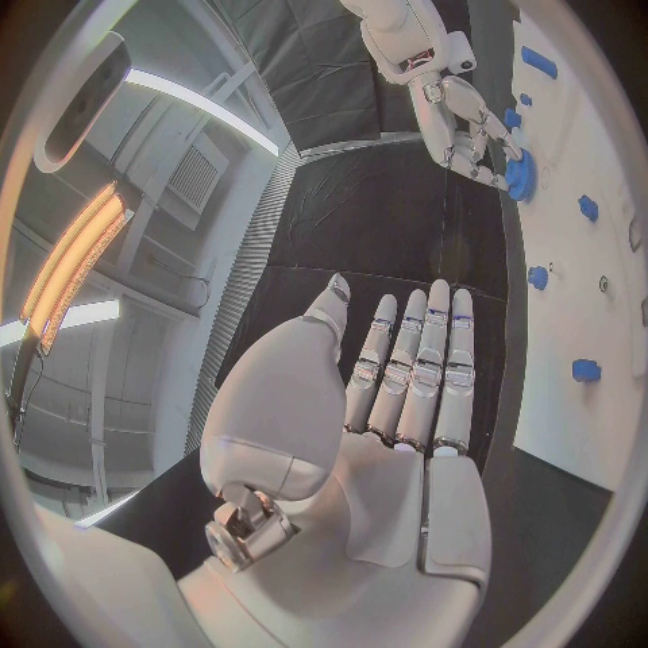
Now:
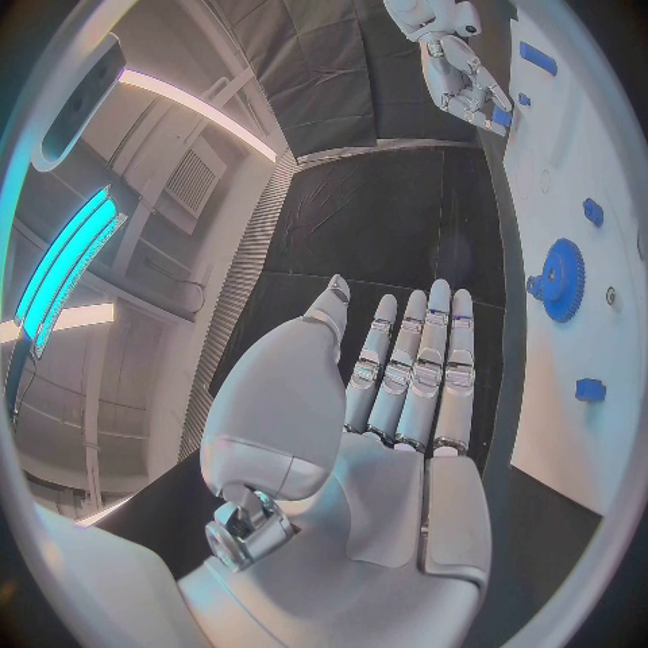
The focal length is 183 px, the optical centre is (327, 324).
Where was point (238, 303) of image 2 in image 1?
[243, 297]
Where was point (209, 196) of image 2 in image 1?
[212, 191]
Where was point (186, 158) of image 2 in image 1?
[189, 154]
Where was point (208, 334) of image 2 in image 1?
[213, 328]
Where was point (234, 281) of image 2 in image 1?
[238, 276]
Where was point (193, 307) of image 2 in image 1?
[198, 302]
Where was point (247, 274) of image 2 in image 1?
[252, 269]
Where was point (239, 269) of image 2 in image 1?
[244, 263]
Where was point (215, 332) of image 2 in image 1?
[220, 327]
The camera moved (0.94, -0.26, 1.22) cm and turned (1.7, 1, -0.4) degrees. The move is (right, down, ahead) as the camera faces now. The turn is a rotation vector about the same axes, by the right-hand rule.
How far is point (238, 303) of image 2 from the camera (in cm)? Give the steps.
Same point in image 1: (243, 297)
Lens distortion: too large to triangulate
Depth ≈ 132.7 cm
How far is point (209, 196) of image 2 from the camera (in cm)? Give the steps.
Same point in image 1: (212, 191)
Lens distortion: too large to triangulate
Depth ≈ 193.6 cm
